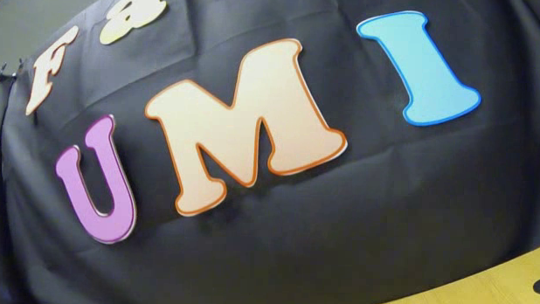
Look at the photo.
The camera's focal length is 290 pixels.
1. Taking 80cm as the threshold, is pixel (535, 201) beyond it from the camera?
no
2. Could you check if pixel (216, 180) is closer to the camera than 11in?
no
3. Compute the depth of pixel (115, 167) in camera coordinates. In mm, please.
602mm
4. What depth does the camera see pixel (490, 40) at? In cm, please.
43cm
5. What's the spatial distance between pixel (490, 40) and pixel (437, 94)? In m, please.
0.23m
